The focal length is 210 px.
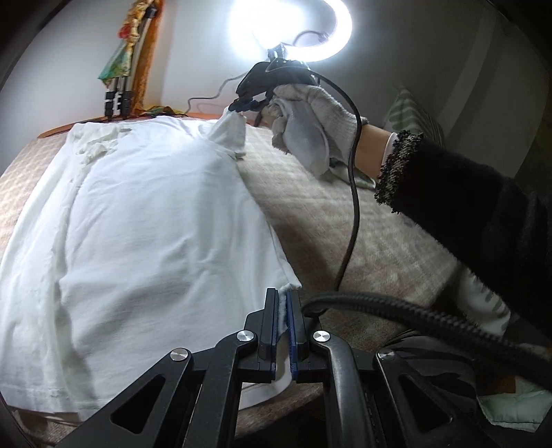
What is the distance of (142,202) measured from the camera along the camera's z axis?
19.7 centimetres

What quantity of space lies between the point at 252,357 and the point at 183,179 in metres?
0.238

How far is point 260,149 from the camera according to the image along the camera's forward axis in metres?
0.410

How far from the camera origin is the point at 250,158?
36.5 centimetres

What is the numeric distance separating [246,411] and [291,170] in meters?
0.368

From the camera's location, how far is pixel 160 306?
0.136m

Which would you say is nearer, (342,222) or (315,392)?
(315,392)

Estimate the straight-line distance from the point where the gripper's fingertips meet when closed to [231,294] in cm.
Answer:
5.1

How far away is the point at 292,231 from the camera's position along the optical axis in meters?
0.259

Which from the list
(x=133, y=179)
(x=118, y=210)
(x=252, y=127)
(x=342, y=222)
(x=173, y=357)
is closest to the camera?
(x=173, y=357)

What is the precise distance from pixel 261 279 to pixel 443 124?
145.6cm

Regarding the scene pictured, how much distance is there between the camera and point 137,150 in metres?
0.266

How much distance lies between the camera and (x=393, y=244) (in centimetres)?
33.3

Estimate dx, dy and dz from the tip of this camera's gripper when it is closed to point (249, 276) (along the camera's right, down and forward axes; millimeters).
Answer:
(-24, -1, 51)

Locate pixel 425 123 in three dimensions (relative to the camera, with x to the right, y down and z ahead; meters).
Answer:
(0.709, -0.558, 0.729)

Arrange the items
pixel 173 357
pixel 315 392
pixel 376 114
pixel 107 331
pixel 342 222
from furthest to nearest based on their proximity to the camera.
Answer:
pixel 376 114 → pixel 342 222 → pixel 315 392 → pixel 107 331 → pixel 173 357

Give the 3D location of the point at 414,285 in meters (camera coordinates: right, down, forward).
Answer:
(0.211, 0.073, 0.275)

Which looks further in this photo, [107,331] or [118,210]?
[118,210]

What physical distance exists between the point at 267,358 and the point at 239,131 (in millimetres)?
378

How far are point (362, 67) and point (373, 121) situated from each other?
0.910 ft

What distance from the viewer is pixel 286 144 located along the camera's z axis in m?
0.254

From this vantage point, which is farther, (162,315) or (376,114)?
(376,114)

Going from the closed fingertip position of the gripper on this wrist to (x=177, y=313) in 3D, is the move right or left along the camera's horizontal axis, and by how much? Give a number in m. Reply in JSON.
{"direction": "left", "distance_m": 0.075}

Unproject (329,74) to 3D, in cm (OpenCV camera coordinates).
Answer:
(17.2, -55.6, 54.5)

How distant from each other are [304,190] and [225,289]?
0.761 ft

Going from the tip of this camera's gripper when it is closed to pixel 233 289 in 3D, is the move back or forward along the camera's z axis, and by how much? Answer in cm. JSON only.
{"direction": "forward", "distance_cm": 3.7}

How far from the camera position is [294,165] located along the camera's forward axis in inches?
15.90
